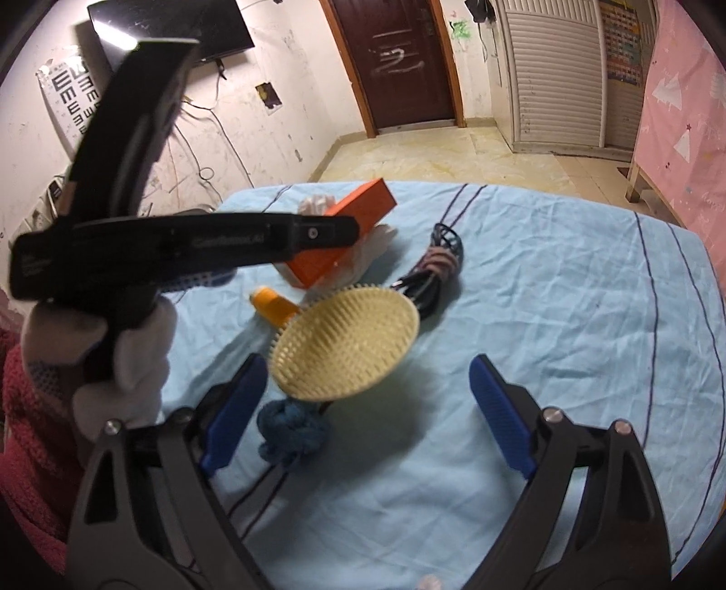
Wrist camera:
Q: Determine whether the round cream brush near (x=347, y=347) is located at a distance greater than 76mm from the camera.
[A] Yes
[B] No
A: [A]
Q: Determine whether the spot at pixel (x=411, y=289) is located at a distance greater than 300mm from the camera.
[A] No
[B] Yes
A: [A]
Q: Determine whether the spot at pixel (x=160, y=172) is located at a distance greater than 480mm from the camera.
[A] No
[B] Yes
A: [B]
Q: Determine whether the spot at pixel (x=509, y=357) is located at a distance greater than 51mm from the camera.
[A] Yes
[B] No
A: [A]
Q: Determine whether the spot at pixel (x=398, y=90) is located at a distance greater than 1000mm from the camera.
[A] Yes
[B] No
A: [A]
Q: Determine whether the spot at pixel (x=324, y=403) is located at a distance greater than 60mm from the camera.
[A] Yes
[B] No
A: [A]
